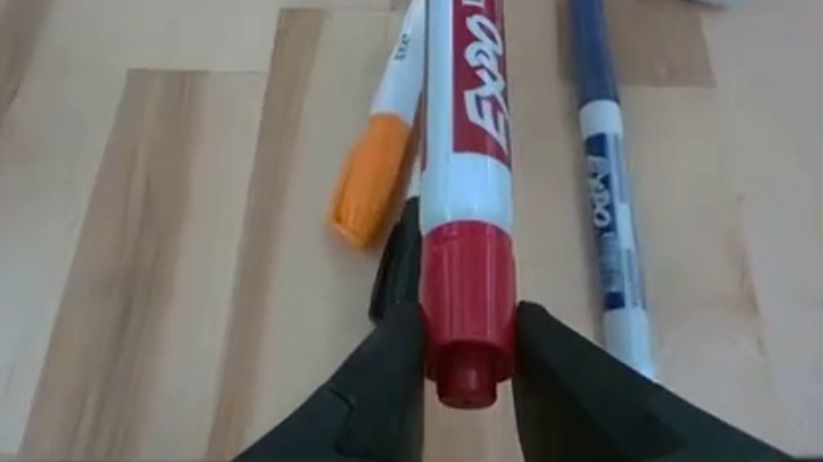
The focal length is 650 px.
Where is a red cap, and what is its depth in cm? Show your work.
Position in the image: (467, 262)
Edges: (468, 223), (468, 407)
Apparent span = 407 - 223 = 184 px
Physical span: about 2.9 cm
Depth = focal length * physical span / apparent span = 650 * 2.9 / 184 = 10.2 cm
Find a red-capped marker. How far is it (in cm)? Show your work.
Position in the image: (467, 181)
Edges: (423, 152), (508, 152)
Apparent span = 508 - 423 = 85 px
Physical span: about 1.5 cm
Depth = focal length * physical span / apparent span = 650 * 1.5 / 85 = 11.5 cm
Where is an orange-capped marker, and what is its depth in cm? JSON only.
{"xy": [373, 169], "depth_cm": 16.7}
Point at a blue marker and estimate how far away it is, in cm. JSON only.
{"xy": [625, 324], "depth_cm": 15.1}
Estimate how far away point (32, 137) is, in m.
0.185
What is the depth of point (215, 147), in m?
0.183
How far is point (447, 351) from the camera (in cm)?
9.7
